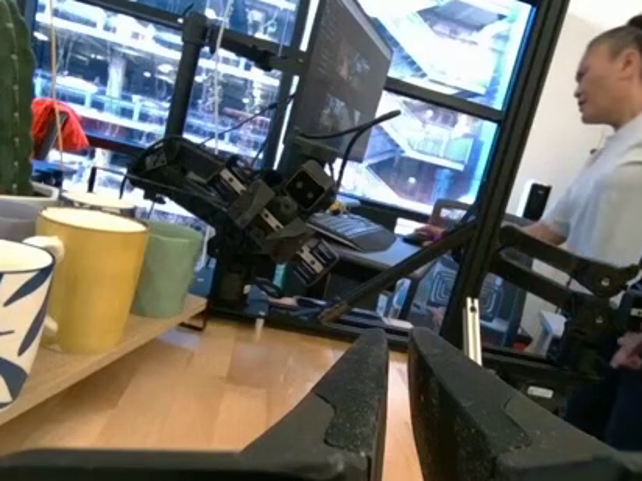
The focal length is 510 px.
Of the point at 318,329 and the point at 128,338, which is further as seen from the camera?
the point at 318,329

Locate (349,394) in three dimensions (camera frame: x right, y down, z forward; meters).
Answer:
(0.004, 0.022, 0.072)

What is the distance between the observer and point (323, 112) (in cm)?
125.0

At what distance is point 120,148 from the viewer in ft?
11.199

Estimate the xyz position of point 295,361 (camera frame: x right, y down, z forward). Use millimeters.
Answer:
(-34, 165, 679)

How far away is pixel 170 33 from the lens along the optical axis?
10.937 feet

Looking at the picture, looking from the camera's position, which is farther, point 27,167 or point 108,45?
point 108,45

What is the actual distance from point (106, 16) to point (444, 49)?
224.8cm

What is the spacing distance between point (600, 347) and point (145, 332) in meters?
0.752

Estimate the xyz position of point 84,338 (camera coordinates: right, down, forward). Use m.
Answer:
(-0.210, 0.088, 0.457)

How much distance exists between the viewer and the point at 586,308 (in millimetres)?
815

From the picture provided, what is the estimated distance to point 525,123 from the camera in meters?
0.756

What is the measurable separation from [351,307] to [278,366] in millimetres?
193

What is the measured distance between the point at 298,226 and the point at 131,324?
21.4 centimetres

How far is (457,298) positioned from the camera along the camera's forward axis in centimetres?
81.7

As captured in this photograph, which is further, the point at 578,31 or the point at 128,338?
the point at 578,31

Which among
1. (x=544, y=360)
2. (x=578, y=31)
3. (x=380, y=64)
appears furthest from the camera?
(x=578, y=31)

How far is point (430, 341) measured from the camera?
9.7cm

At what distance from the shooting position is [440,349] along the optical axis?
0.299 feet

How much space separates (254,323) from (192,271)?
198mm

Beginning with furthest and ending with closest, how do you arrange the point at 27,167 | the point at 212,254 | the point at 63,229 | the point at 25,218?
the point at 212,254 → the point at 27,167 → the point at 25,218 → the point at 63,229

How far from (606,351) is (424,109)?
3021mm

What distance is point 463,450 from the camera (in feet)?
0.219
